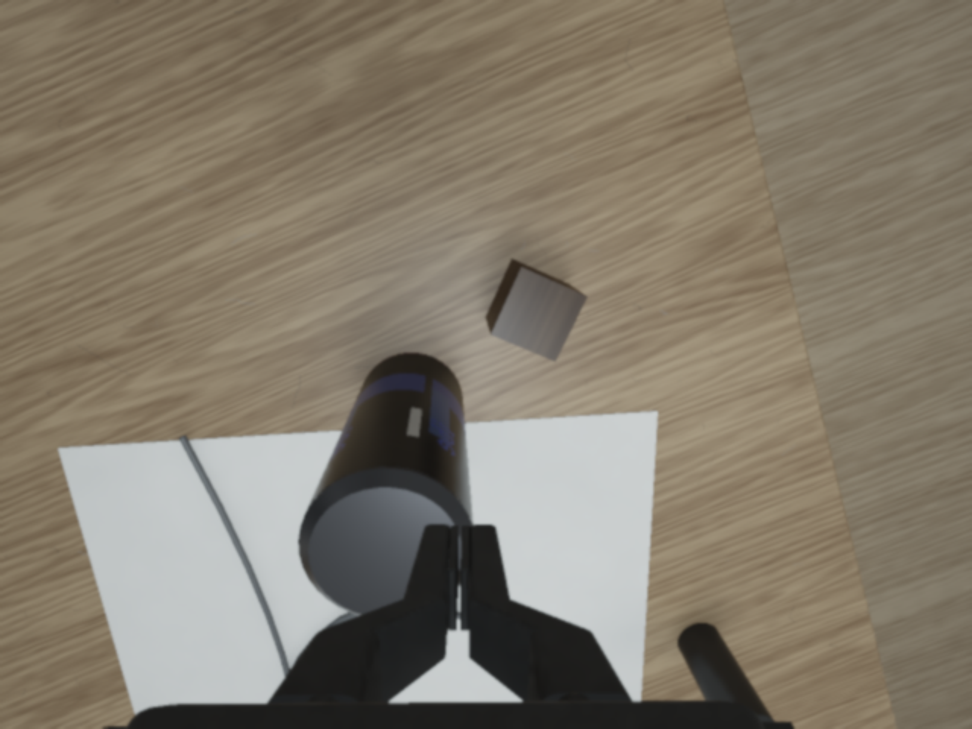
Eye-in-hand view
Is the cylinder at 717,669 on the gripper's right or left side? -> Right.
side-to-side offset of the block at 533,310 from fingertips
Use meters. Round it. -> 0.03 meters right.
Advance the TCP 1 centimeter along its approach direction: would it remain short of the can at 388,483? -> Yep.
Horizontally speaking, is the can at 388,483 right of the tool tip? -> Nope.
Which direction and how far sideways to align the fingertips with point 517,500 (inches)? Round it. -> 1 inch right.
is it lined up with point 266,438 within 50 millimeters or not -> Nope.
